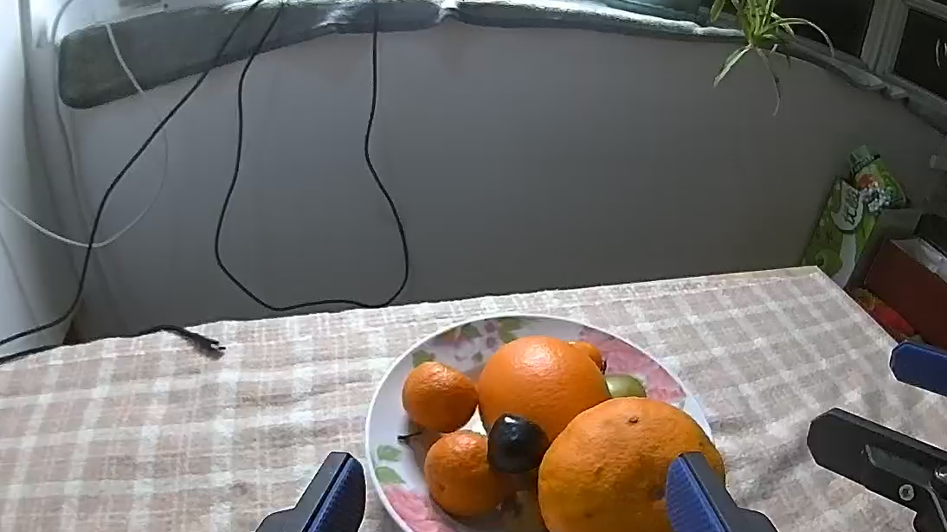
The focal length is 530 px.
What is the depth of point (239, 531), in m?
0.22
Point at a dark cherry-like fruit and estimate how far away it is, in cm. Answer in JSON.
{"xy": [516, 443], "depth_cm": 21.4}
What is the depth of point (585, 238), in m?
0.73
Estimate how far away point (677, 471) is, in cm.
11.2
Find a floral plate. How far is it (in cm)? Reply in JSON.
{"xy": [397, 508], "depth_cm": 21.7}
